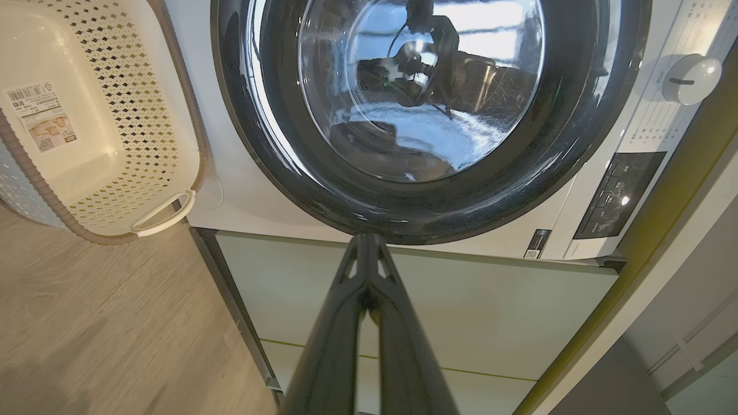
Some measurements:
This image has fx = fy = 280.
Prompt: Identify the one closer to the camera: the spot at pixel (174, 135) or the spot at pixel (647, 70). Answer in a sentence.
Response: Looking at the spot at pixel (174, 135) and the spot at pixel (647, 70), what sits nearer the lens is the spot at pixel (647, 70).

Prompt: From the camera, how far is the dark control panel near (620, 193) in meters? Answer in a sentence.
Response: Seen from the camera, the dark control panel near (620, 193) lies at a depth of 0.393 metres.

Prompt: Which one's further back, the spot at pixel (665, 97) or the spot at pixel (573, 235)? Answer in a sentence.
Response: When the spot at pixel (665, 97) and the spot at pixel (573, 235) are compared by camera distance, the farther is the spot at pixel (573, 235).

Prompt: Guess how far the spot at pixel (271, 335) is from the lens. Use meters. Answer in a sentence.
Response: The distance from the camera to the spot at pixel (271, 335) comes out to 0.796 metres.

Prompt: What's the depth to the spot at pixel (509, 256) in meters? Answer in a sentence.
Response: Measured from the camera, the spot at pixel (509, 256) is 0.474 metres away.

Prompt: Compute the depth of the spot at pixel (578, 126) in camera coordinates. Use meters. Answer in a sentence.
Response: Judging by eye, the spot at pixel (578, 126) is 0.332 metres from the camera.

